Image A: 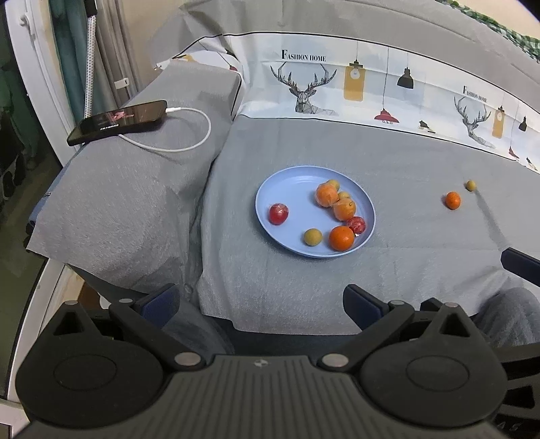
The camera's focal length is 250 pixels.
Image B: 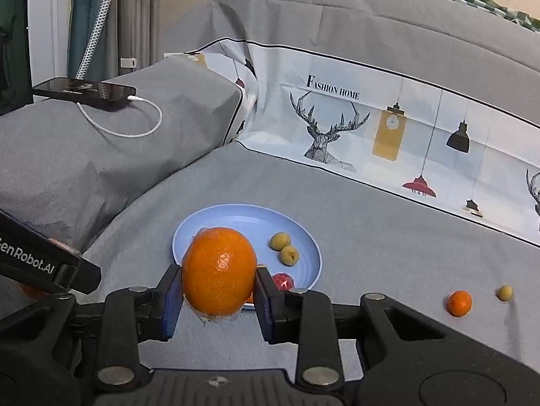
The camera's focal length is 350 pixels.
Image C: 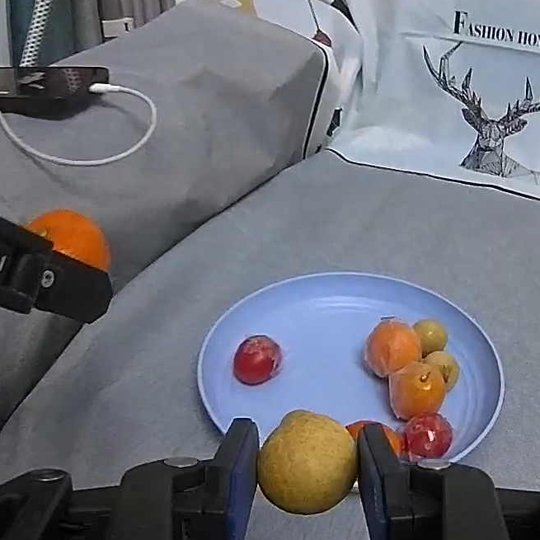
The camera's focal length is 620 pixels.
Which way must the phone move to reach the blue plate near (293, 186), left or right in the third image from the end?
right
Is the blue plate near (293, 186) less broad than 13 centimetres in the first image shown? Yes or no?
no
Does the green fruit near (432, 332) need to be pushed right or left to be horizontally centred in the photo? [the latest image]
left
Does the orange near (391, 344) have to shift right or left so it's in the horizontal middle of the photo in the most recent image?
left
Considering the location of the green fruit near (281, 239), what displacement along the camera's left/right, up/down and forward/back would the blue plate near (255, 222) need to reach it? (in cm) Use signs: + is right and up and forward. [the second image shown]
[+3.2, -2.0, -4.6]
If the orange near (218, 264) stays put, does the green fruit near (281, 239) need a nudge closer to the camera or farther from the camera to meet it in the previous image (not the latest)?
closer
